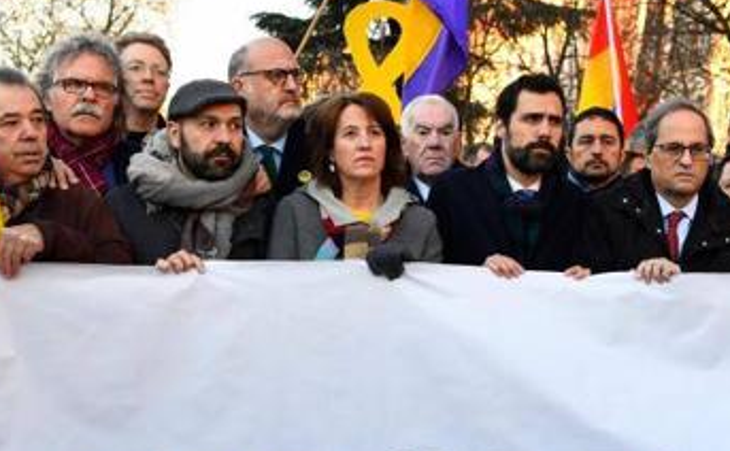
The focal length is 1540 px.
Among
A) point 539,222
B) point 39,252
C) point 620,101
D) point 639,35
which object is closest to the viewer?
point 39,252

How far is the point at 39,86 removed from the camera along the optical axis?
217 inches

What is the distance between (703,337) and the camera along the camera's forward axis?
15.0 feet

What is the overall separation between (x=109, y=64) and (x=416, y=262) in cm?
149

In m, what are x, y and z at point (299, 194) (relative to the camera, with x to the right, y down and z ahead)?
(-0.21, -0.10, 4.89)

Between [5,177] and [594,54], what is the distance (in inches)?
279

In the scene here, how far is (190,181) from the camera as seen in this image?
4.66m

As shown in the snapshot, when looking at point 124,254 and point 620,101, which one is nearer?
point 124,254

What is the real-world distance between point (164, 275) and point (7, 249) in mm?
444

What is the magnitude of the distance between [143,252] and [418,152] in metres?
2.09

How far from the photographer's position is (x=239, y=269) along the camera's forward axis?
445 cm

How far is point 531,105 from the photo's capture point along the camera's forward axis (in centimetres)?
528

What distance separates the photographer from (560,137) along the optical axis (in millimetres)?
5241

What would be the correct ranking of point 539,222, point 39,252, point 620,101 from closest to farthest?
point 39,252, point 539,222, point 620,101

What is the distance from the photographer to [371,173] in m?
4.79

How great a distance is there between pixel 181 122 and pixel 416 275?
2.85ft

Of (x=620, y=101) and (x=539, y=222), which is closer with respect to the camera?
(x=539, y=222)

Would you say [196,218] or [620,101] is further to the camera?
[620,101]

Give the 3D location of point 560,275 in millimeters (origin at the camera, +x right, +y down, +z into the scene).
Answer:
(587, 150, 4585)

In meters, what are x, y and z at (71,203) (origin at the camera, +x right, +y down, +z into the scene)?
(-0.84, -0.06, 4.50)

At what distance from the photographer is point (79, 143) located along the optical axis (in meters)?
5.32

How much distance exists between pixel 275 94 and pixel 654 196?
4.74 feet

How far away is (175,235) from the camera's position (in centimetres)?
467
